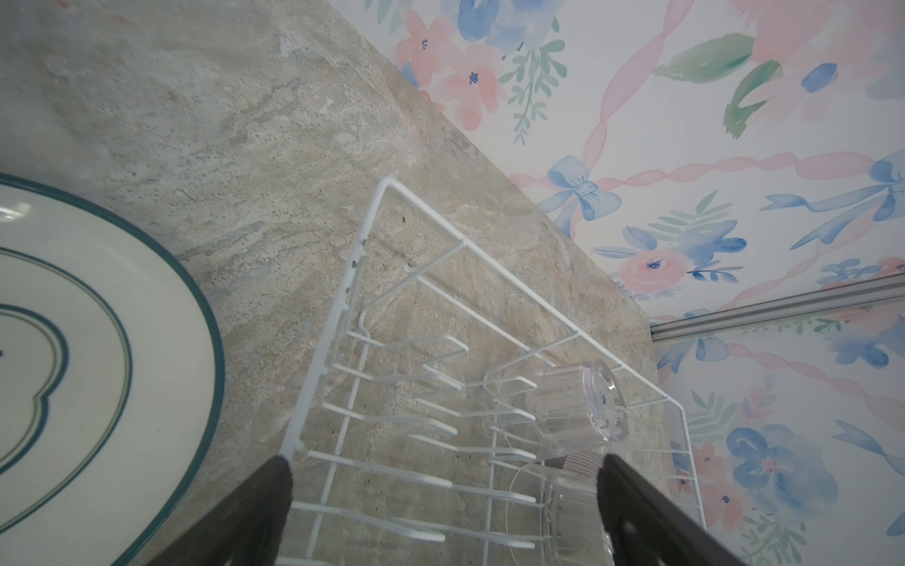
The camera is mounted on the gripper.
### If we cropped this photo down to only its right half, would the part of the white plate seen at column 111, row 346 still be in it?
No.

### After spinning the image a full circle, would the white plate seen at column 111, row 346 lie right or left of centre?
Left.

